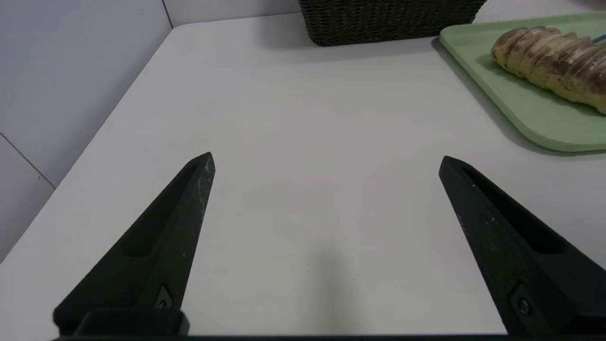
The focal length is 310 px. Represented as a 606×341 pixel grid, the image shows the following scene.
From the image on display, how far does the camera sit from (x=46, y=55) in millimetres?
290

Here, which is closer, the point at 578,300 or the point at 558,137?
the point at 578,300

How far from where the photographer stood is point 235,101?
358 millimetres

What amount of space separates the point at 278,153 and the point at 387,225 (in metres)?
0.120

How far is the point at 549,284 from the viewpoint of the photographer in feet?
0.223

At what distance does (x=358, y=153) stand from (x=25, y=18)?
32.1cm

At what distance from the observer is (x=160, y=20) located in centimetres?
52.7

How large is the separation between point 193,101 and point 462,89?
1.018 feet

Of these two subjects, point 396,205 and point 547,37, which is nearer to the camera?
point 396,205

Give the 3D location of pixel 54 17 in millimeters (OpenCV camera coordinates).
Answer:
(-247, -155, 302)

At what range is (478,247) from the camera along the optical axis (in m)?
0.097

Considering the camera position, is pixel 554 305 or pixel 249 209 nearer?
pixel 554 305

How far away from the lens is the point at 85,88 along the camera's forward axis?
34.0 cm

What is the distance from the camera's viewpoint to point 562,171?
0.241 meters

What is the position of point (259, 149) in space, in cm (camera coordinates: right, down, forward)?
(-4.1, -2.2, 29.1)

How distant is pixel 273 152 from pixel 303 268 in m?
0.121

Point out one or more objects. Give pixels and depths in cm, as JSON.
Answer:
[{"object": "marbled brown loaf roll", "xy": [551, 58], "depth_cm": 30.2}]

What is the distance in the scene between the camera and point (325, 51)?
43.2 cm
